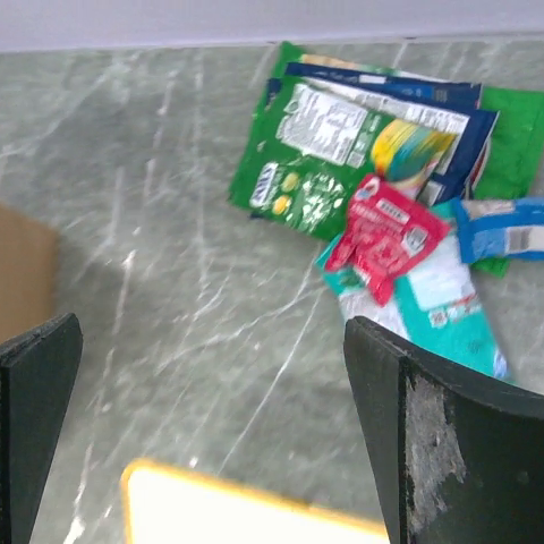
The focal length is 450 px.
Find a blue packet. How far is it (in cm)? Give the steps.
Pixel: (532, 227)
Edges: (517, 199), (519, 258)
Apparent span = √((519 - 517)² + (258 - 199)²) = 59 px
Actual span ≈ 5.4 cm
Depth = focal length · actual span / apparent span = 450 · 5.4 / 59 = 41.2 cm
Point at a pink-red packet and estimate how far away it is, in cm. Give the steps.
Pixel: (391, 232)
Edges: (359, 274), (409, 200)
Apparent span = √((409 - 359)² + (274 - 200)²) = 89 px
Actual span ≈ 8.1 cm
Depth = focal length · actual span / apparent span = 450 · 8.1 / 89 = 41.0 cm
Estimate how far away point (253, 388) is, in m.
0.447
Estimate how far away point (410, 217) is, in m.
0.396
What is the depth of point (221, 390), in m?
0.455
